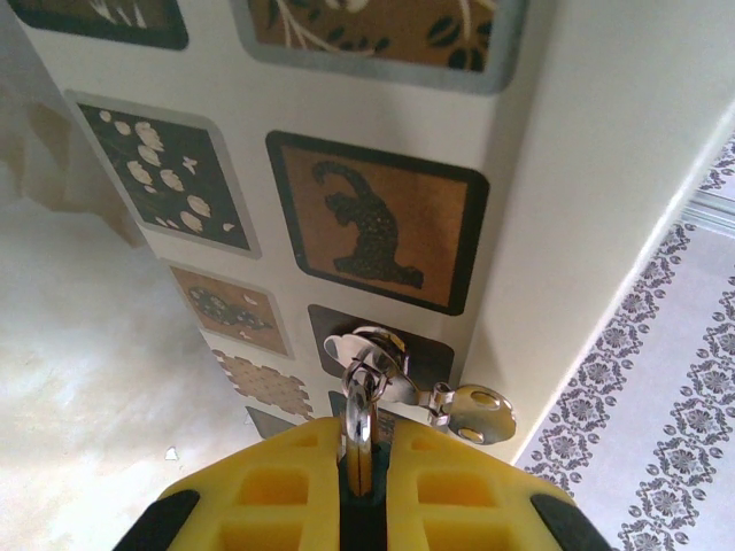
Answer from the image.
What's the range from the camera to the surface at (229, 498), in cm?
6.3 centimeters

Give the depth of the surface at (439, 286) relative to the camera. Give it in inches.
2.7 inches

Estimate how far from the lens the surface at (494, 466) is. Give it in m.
0.071 meters

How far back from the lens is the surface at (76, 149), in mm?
107 millimeters

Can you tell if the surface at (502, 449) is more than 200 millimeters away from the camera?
no

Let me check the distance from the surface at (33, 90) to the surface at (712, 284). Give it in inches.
32.1 inches

